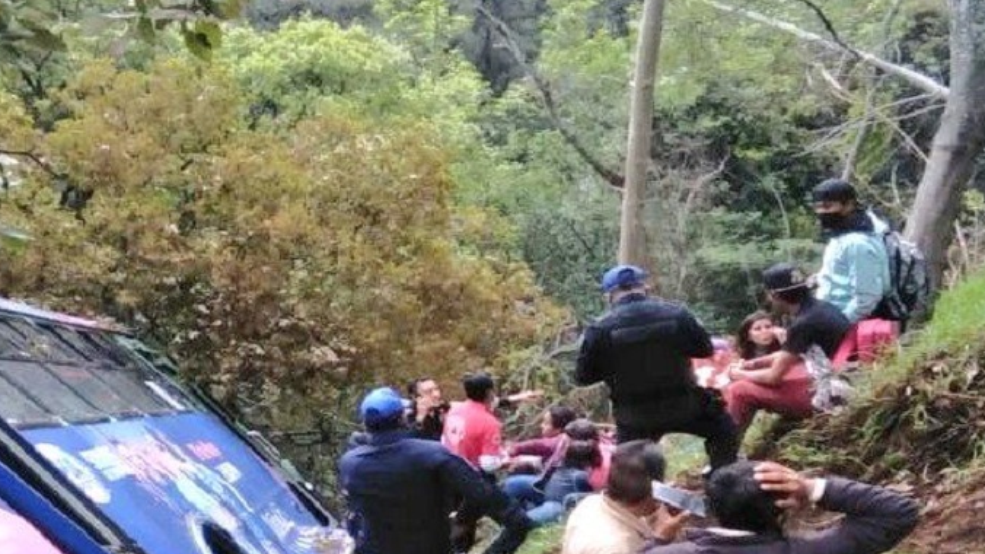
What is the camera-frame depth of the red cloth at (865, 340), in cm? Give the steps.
Opposite edges: (831, 354), (897, 340)
Real span across the view: about 33.2 cm
Apparent span = sqrt((897 - 831)^2 + (354 - 340)^2) = 67 px
Focal length: about 1450 px
Distance from the camera = focal length * real span / apparent span = 1450 * 33.2 / 67 = 718.5 cm
